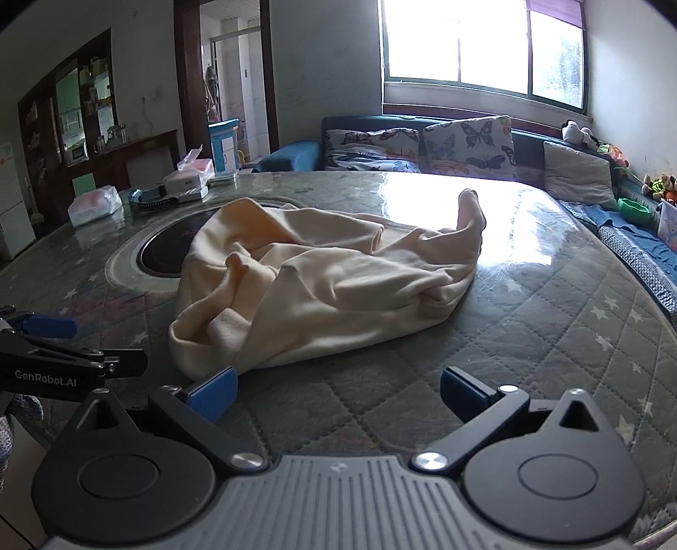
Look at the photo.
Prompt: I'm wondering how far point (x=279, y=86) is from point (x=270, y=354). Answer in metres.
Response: 2.31

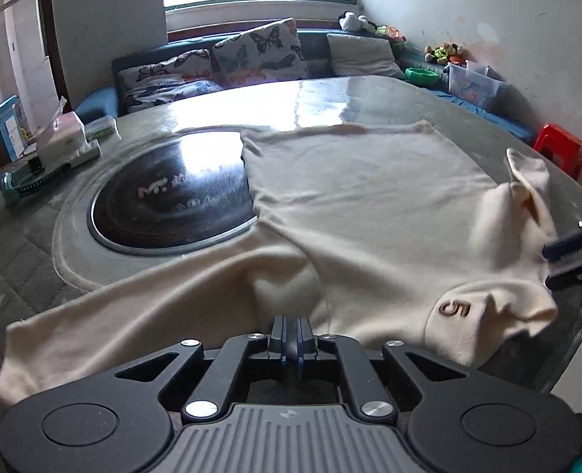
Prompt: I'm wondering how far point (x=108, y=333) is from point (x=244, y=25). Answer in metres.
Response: 2.58

